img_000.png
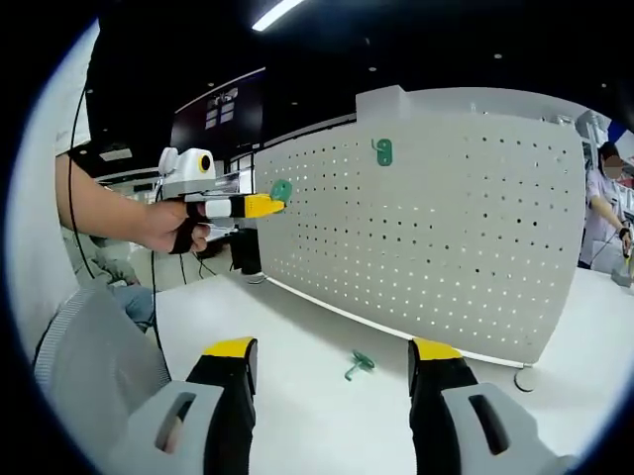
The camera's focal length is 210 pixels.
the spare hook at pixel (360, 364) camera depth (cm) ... 28.3
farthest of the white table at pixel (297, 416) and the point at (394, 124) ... point at (394, 124)
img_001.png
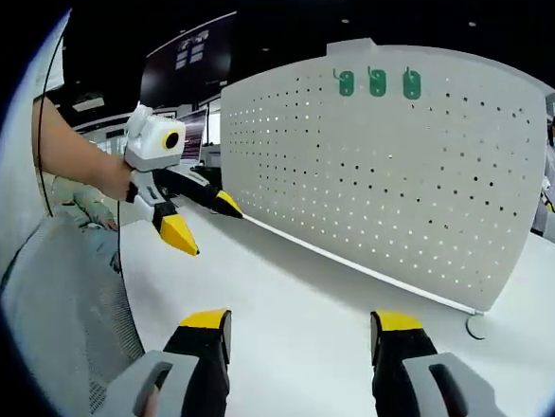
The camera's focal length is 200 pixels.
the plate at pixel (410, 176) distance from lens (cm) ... 23.1
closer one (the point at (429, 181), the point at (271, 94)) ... point at (429, 181)
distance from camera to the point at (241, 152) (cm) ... 49.8
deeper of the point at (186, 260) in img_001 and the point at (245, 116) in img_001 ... point at (245, 116) in img_001
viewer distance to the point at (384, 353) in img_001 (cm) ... 5.8
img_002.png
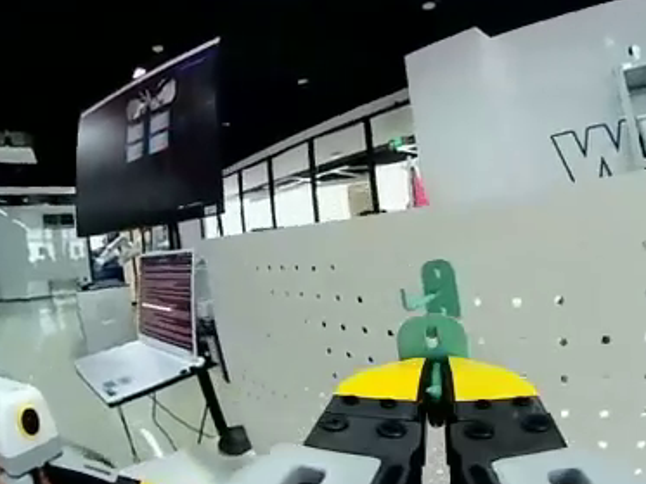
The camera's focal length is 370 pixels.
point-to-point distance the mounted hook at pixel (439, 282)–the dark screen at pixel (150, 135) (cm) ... 73.6
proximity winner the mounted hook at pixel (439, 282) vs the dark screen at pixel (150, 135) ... mounted hook
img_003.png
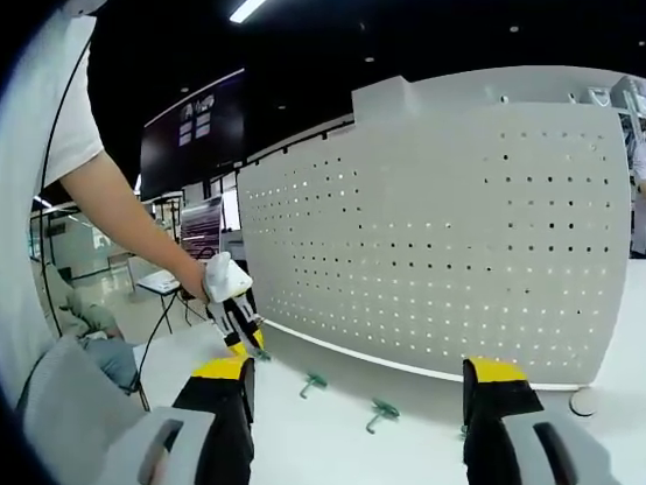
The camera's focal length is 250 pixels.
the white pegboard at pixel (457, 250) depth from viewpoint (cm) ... 26.6
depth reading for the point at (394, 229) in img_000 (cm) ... 31.8
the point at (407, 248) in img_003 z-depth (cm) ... 31.1
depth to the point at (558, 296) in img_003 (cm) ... 18.1
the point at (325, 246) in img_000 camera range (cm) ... 42.4
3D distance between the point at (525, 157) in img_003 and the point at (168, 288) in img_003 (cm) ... 84.5
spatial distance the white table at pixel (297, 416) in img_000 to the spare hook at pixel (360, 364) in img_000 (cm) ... 12.9
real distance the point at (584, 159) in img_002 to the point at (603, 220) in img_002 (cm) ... 250.3
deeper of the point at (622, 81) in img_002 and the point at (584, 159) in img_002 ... point at (584, 159) in img_002
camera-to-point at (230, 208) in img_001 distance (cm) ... 27.5
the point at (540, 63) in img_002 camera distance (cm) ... 210.5
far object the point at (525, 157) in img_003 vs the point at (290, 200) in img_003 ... point at (290, 200) in img_003
